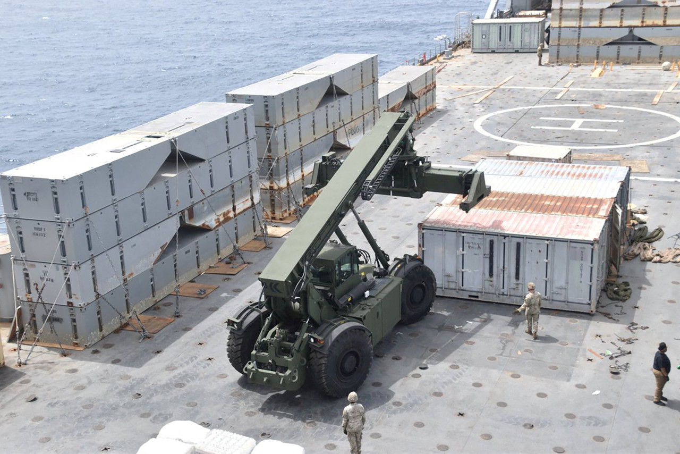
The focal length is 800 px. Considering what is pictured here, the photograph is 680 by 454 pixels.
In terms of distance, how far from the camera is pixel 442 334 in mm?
20719

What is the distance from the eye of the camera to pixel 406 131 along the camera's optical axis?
20.8m

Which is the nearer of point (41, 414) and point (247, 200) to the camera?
point (41, 414)

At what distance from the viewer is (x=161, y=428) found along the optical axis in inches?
661

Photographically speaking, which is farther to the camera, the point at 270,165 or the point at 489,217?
the point at 270,165

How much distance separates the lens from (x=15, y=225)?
20.4m

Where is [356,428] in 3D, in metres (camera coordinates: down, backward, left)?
(3.73, -14.76, -0.30)

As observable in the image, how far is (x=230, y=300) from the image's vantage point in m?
23.5

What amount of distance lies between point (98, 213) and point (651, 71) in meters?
44.2

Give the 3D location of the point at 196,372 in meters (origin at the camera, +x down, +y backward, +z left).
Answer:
(3.53, -19.31, 3.49)

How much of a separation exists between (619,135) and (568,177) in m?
15.3

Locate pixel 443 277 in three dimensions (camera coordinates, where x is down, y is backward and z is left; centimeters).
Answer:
(145, -2275, -297)

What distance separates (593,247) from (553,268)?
1234 millimetres

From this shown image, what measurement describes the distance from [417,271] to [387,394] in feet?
13.6

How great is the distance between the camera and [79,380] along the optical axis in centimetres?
1914

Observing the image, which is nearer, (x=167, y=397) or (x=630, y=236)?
(x=167, y=397)

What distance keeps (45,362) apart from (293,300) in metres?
7.35

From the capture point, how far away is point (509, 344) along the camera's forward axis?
20.0m

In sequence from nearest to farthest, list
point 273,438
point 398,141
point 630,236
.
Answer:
1. point 273,438
2. point 398,141
3. point 630,236

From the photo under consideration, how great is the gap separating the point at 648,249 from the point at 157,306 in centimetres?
1539

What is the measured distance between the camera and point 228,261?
26406mm

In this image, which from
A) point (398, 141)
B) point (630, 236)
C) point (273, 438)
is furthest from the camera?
point (630, 236)

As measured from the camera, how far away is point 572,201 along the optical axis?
23672 millimetres
